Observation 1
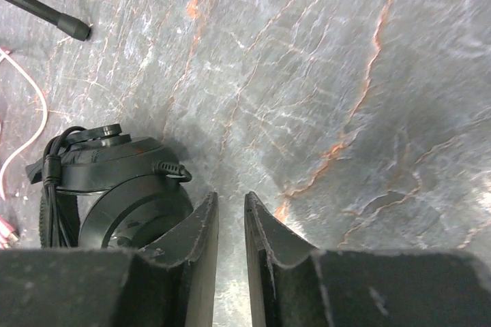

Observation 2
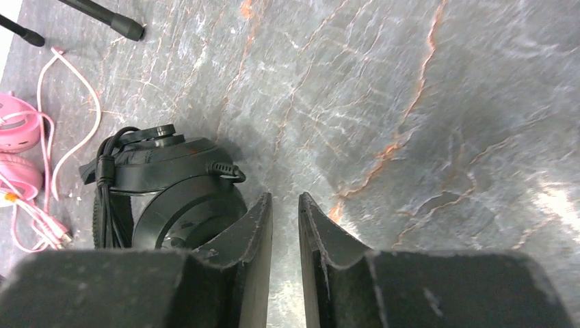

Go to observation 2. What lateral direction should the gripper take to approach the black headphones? left
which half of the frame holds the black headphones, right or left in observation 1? left
